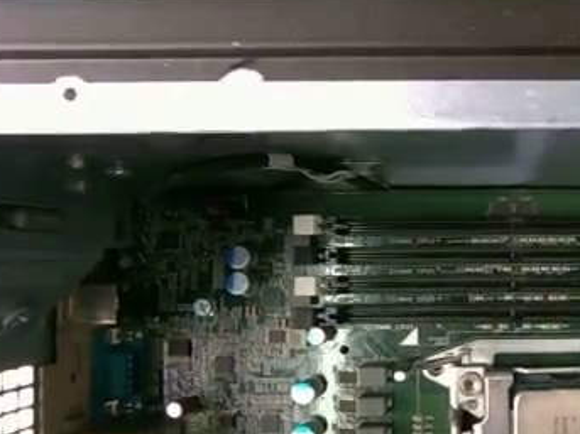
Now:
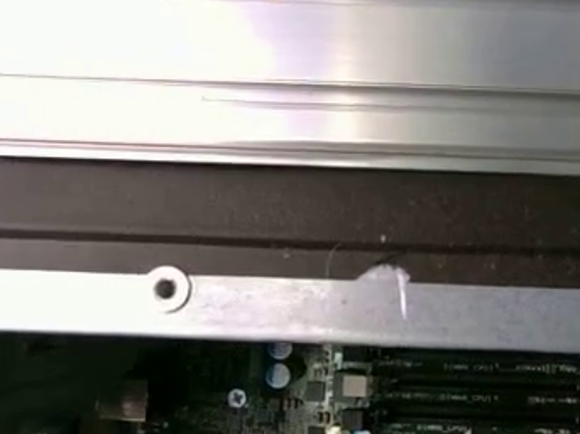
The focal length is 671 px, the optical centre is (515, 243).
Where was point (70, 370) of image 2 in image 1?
[36, 256]
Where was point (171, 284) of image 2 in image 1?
[73, 92]
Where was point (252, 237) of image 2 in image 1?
[136, 49]
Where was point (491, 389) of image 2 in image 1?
[434, 290]
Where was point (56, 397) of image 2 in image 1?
[25, 281]
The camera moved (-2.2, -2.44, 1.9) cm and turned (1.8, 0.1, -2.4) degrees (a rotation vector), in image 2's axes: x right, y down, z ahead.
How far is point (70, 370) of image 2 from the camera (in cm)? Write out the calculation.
In image 1: (36, 256)
Lens distortion: too large to triangulate
Depth by eye ≈ 14.5 cm
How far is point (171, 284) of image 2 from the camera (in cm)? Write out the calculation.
In image 1: (73, 92)
Lens distortion: too large to triangulate
Depth by eye ≈ 7.0 cm
